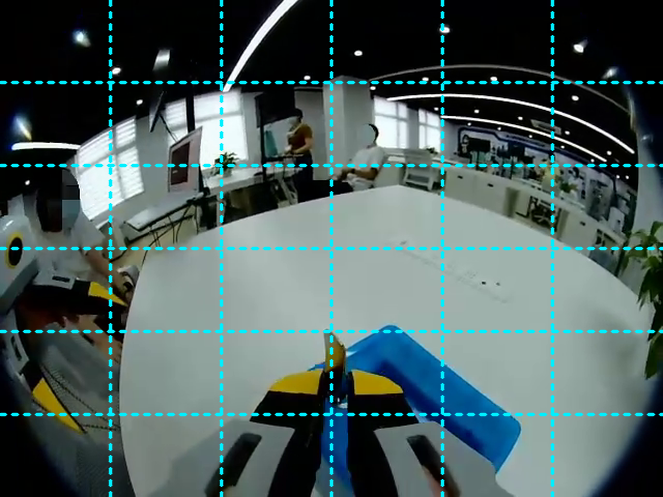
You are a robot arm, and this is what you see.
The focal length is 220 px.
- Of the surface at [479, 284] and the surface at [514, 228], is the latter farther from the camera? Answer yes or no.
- Yes
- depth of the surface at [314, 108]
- 345.3 centimeters
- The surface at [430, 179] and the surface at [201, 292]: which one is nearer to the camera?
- The surface at [201, 292]
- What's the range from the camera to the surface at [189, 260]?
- 45.6 centimeters
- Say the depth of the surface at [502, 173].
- 324.7 centimeters
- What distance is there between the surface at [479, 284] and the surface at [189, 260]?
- 63.0 centimeters
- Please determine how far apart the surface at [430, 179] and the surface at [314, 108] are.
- 280.5 centimeters
